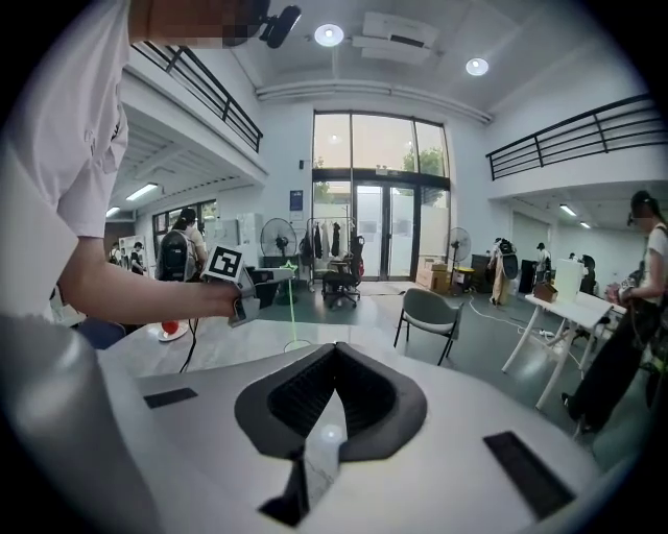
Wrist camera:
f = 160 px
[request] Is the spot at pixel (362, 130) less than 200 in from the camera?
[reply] Yes
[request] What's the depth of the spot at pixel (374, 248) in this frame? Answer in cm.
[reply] The camera is 368.3 cm from the spot at pixel (374, 248).
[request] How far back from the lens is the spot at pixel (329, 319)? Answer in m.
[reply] Around 2.136 m.
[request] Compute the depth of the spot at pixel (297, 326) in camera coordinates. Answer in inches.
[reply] Maybe 26.1 in.
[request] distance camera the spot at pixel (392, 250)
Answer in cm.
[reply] It's 367.2 cm away.
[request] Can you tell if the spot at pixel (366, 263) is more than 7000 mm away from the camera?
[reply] No
